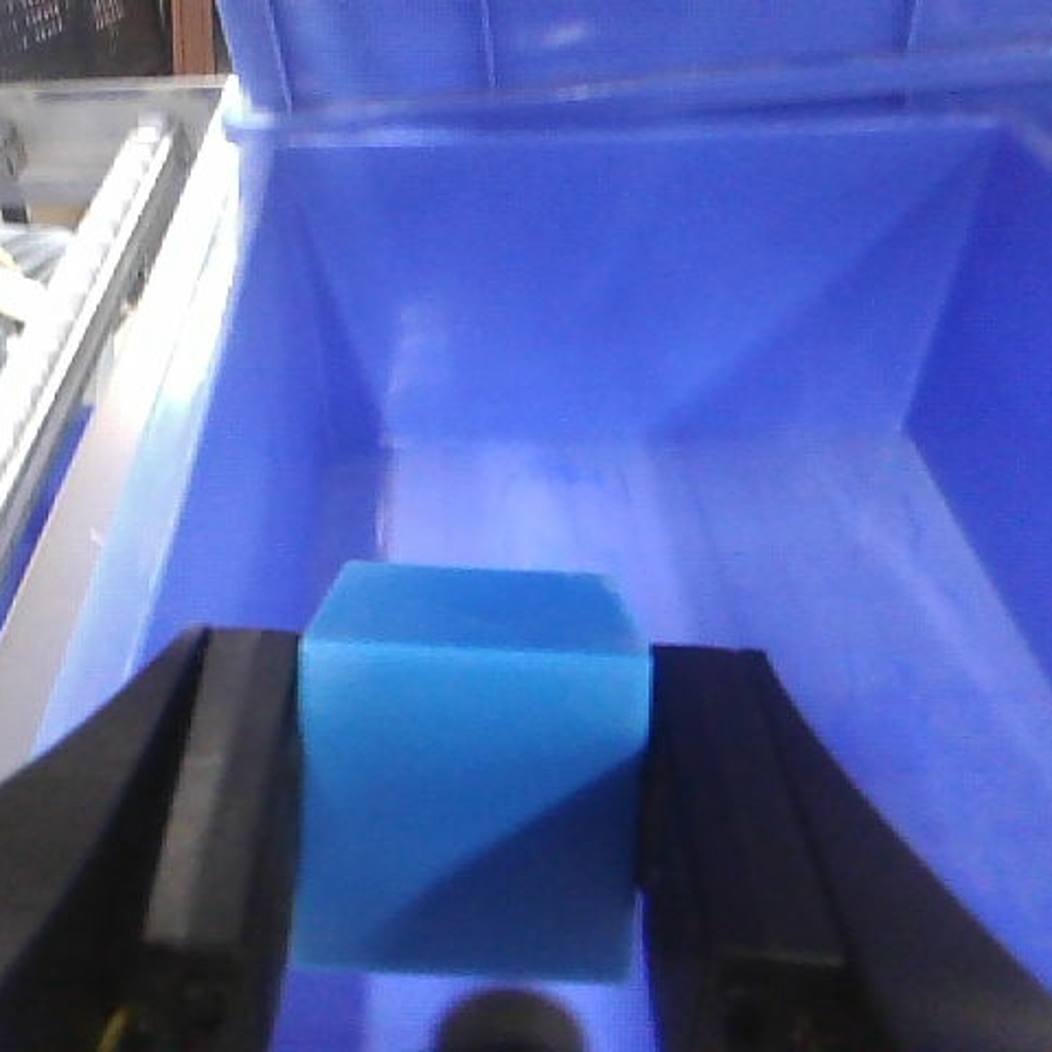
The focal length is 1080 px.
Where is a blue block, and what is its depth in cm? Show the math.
Pixel: (478, 700)
Opposite edges: (462, 971), (480, 570)
Apparent span = sqrt((480 - 462)^2 + (971 - 570)^2) = 401 px
Real span ≈ 4.2 cm
Depth = focal length * real span / apparent span = 1080 * 4.2 / 401 = 11.3 cm
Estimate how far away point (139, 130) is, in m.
1.002
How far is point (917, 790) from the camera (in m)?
0.409
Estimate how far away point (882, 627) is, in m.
0.468
